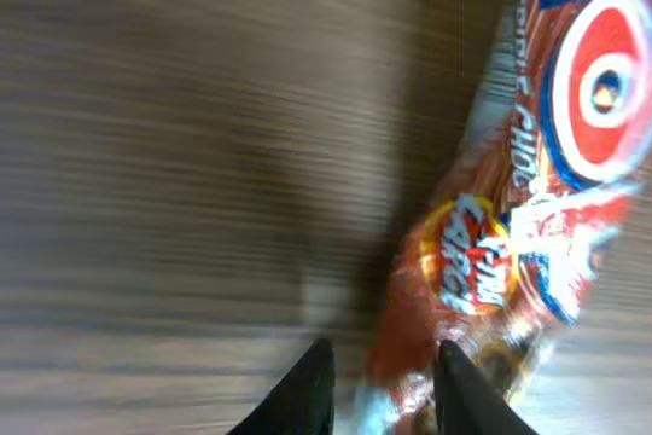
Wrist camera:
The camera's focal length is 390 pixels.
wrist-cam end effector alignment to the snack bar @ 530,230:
3.8 centimeters right / 2.6 centimeters up
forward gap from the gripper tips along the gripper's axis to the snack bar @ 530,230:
1.9 centimeters
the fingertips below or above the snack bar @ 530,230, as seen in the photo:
below
